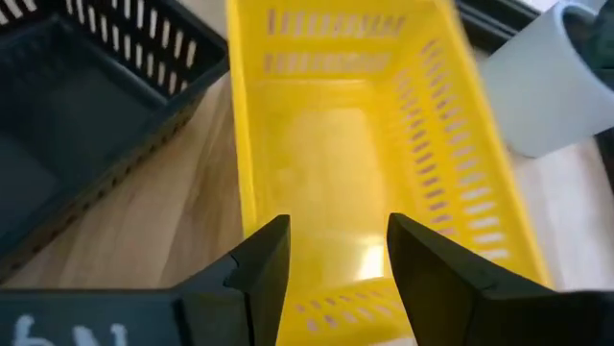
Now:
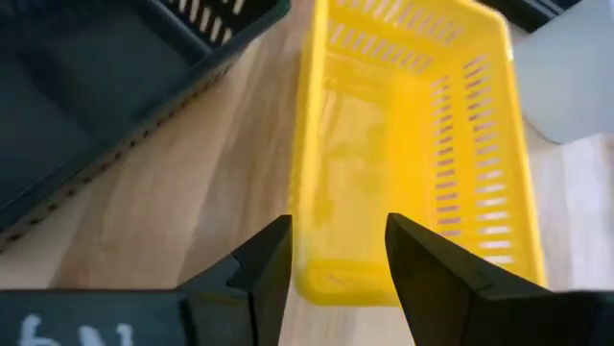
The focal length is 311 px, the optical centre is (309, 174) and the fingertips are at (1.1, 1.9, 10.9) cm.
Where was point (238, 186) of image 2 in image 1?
[203, 236]
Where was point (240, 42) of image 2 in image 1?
[195, 92]
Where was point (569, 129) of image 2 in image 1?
[543, 140]
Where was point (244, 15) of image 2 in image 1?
[195, 68]
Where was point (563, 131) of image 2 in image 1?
[538, 143]
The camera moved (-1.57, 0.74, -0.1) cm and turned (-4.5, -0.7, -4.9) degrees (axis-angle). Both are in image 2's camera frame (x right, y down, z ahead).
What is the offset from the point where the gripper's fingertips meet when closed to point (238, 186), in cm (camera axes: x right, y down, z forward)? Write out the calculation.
Same point in image 1: (203, 236)
Lens distortion: small
Without the rotation = (203, 236) rotated by (4.5, 0.7, 4.9) degrees = (205, 202)
Parallax in x = 205 - 238 = -33 px
Pixels from centre = 205 - 309 = -104 px
Depth = (focal length * move right - pixels from centre * move ahead) / parallax = (311 * (-1.57) - (-104) * (-0.1)) / (-33) = (-488.27 - 10.4) / (-33) = -498.67 / (-33) = 15.1 cm
Right of the camera = (x - centre x) * depth / focal length = (238 - 309) * 15.1 / 311 = -3.4 cm
Down from the camera = (y - centre y) * depth / focal length = (186 - 174) * 15.1 / 311 = 0.6 cm
Offset = (right, down, depth) - fingertips = (-3.4, 0.6, 15.1) - (1.1, 1.9, 10.9) = (-4.5, -1.3, 4.2) cm
Between the fingers? no
